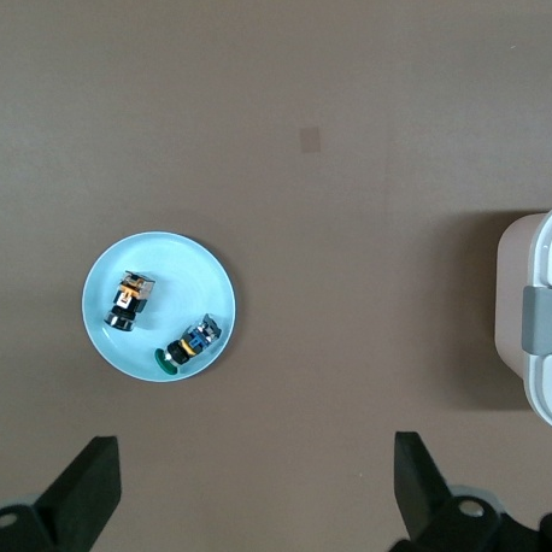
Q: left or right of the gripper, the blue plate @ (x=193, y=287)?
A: left
